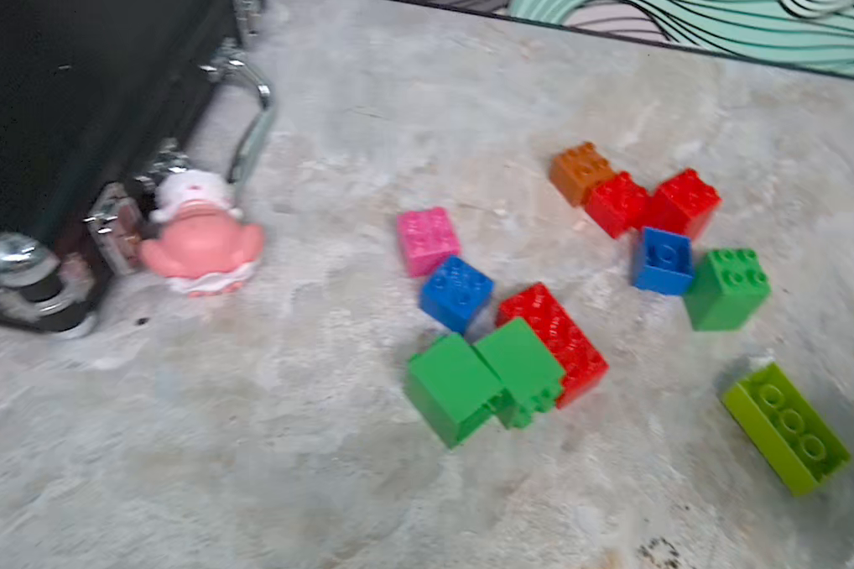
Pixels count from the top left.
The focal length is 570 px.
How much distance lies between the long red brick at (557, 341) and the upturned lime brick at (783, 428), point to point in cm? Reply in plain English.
A straight line from the long red brick at (557, 341) to the upturned lime brick at (783, 428) would be 13.2 cm long.
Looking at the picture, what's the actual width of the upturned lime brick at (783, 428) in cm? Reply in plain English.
The upturned lime brick at (783, 428) measures 4.1 cm across.
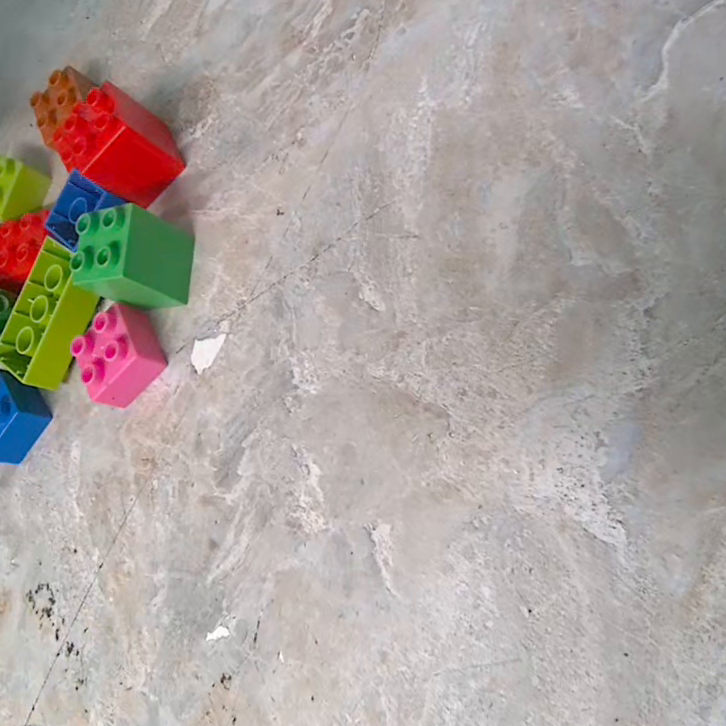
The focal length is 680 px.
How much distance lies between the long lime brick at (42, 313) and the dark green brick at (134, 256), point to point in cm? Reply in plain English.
A straight line from the long lime brick at (42, 313) to the dark green brick at (134, 256) would be 8.6 cm long.
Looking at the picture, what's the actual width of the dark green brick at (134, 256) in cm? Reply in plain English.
The dark green brick at (134, 256) measures 5.2 cm across.
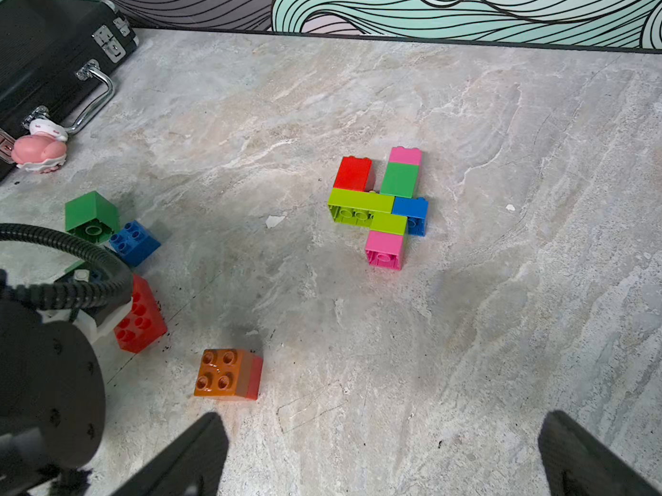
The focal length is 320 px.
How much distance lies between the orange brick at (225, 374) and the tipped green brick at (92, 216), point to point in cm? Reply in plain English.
A straight line from the orange brick at (225, 374) to the tipped green brick at (92, 216) would be 24.2 cm long.
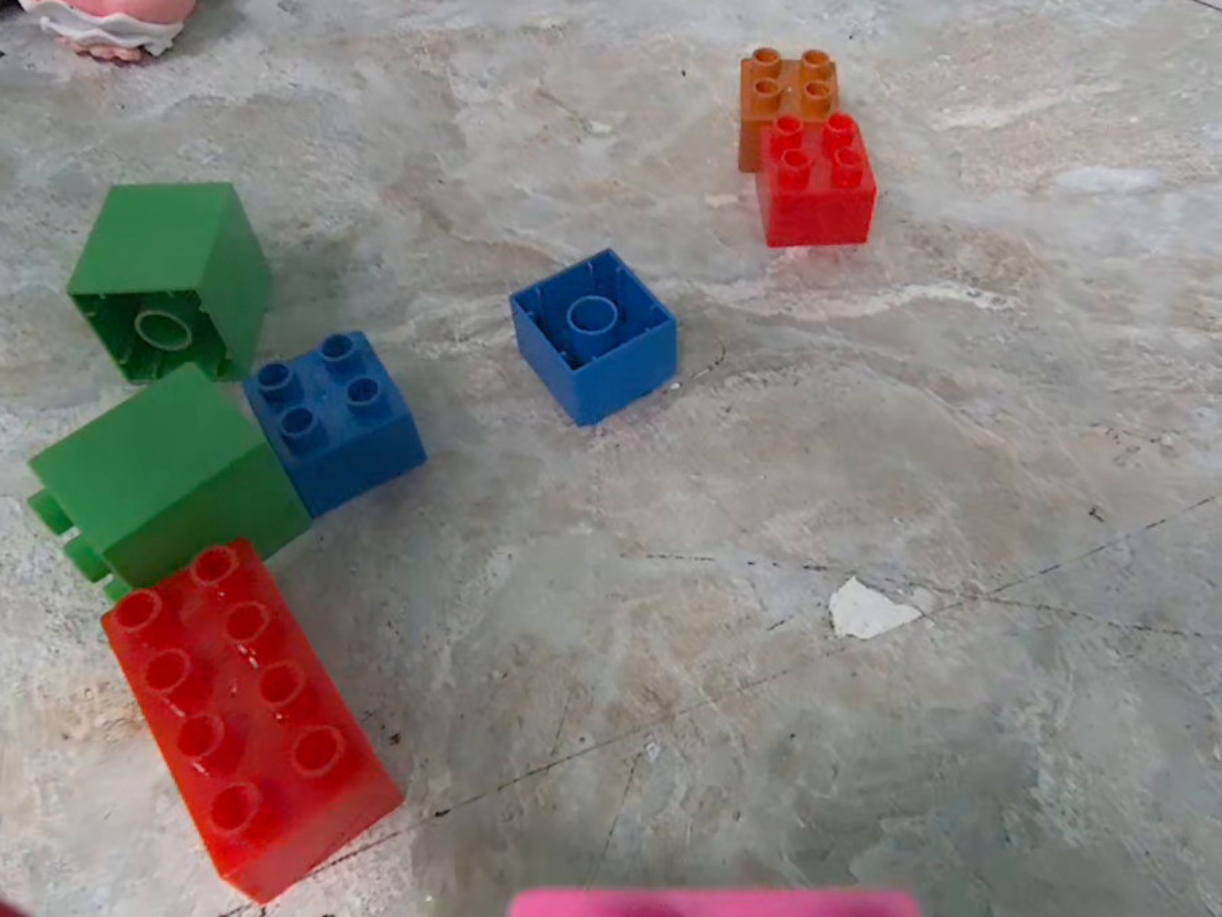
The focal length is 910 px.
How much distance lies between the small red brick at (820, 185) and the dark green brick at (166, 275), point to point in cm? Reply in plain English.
A straight line from the small red brick at (820, 185) to the dark green brick at (166, 275) would be 18.3 cm long.
